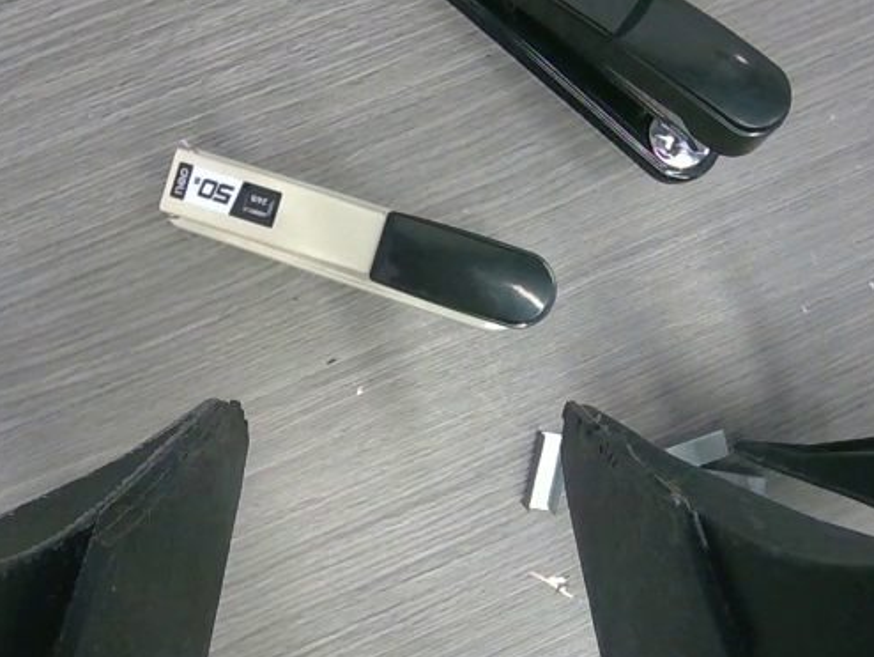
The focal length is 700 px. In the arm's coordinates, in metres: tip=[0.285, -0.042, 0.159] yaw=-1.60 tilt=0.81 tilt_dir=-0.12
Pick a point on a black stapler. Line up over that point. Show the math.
Black stapler: at (651, 69)
Where the gripper would land: (372, 349)
Gap right in the image ≈ 0.092 m
Gap up in the image ≈ 0.100 m
Image right, in the arm's axes = (cos(yaw), sin(yaw)) = (cos(-1.60), sin(-1.60)) = (-0.029, -1.000)
Image up, in the arm's axes = (-sin(yaw), cos(yaw)) = (1.000, -0.029)
Move = gap right * image right + gap up * image up = 0.092 * (-0.029, -1.000) + 0.100 * (1.000, -0.029) = (0.097, -0.095) m
Target = tip + move = (0.285, -0.042) + (0.097, -0.095) = (0.382, -0.137) m
Length of the move = sqrt(0.097^2 + (-0.095)^2) = 0.136 m
Lined up already (within 0.02 m)? 0.136 >= 0.02, so no
